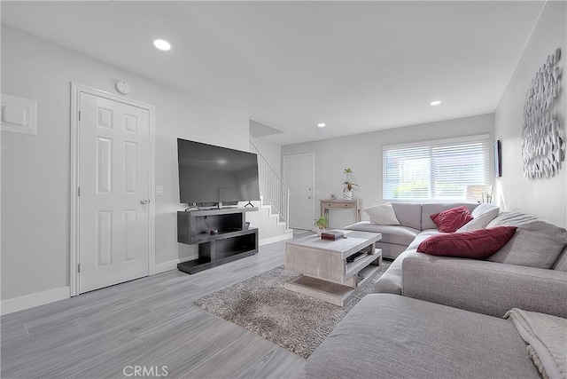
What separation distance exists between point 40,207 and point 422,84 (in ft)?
14.6

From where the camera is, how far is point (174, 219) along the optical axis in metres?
3.23

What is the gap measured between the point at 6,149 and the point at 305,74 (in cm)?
297

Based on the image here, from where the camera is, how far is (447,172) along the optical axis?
4.63 metres

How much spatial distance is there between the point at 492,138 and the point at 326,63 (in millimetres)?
3644

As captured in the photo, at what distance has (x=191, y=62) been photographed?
2627 mm

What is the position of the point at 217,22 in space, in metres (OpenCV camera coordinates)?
(-0.56, -1.41, 2.02)

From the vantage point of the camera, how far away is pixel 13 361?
4.81 feet

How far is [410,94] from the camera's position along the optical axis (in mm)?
3408

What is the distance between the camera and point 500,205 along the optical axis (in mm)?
3619

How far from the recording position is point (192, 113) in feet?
11.5

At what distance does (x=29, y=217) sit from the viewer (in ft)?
7.07

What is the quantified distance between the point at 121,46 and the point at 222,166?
70.5 inches

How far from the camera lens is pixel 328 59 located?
2537 millimetres

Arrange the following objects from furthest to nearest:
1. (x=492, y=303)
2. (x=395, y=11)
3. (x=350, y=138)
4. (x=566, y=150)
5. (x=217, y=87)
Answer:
1. (x=350, y=138)
2. (x=217, y=87)
3. (x=395, y=11)
4. (x=566, y=150)
5. (x=492, y=303)

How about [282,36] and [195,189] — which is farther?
[195,189]

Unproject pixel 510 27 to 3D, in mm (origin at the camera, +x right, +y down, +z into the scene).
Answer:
(1948, -1382, 2037)

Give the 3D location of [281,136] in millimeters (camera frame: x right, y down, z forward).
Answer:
(-55, -1331, 5949)

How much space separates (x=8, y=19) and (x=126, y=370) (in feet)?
9.54

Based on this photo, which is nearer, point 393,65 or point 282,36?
point 282,36

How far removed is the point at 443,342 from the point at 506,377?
178 mm

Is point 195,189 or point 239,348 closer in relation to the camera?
point 239,348

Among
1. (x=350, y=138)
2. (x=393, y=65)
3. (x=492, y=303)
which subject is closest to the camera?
(x=492, y=303)
